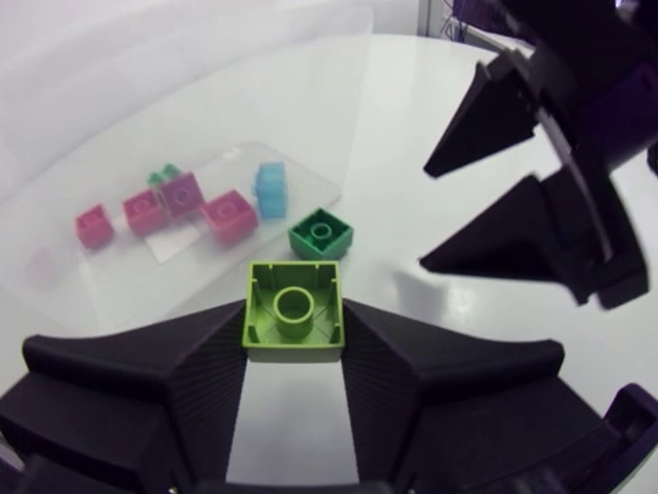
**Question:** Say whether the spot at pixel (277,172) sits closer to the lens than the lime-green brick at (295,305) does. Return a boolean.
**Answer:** false

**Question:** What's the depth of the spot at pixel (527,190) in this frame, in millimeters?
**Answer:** 96 mm

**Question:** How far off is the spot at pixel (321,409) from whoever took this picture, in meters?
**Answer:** 0.154 m

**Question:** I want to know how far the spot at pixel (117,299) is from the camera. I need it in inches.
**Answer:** 5.6 in

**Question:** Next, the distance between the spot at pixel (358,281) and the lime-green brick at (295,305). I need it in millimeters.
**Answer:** 104 mm

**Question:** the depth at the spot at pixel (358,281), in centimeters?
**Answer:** 20.8 cm

